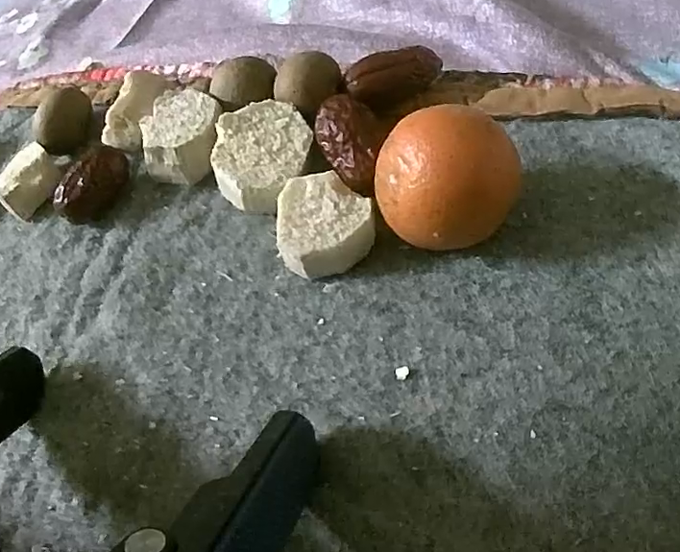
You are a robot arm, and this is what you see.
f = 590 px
Tell me if the spot at pixel 619,452 is nearer to the camera than 6 cm. Format: JSON
Answer: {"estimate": false}
Between the spot at pixel 282,73 and the spot at pixel 583,239, how far is it in cm? Format: JSON
Answer: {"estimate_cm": 10.1}
Measure the straight-line distance from the spot at pixel 555,371 to the spot at pixel 445,226. (Unit: cm) Format: JSON
Answer: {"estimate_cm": 4.0}
In three-dimensional space, how far apart are the spot at pixel 60,442 and the spot at pixel 619,452 in cm? Format: JSON
Answer: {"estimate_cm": 13.6}
the camera and the spot at pixel 614,516 more than 6 cm apart? Format: JSON
Answer: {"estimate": true}
I want the one farther from the camera, the spot at pixel 60,442 or the spot at pixel 555,371. Format: JSON
Answer: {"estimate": "spot at pixel 60,442"}
Identify whichever of the spot at pixel 282,73 and the spot at pixel 445,226 lies farther from the camera. Format: JSON
Answer: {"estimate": "spot at pixel 282,73"}
Tell me the distance from the viewpoint to the spot at pixel 583,239. (Unit: cm) Format: JSON
Answer: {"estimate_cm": 13.7}
